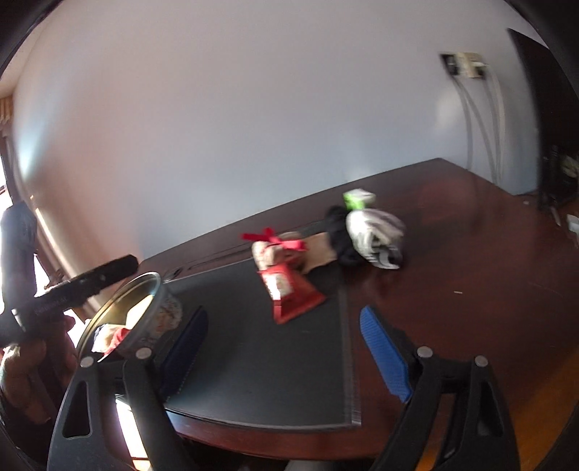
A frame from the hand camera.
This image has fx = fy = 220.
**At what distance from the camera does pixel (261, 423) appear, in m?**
0.150m.

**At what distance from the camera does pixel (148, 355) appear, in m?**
0.068m.

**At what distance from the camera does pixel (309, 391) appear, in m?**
0.164m.

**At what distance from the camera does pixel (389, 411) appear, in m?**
0.118m.

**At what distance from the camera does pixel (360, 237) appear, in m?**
0.240m.

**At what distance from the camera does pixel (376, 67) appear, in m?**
0.388m.

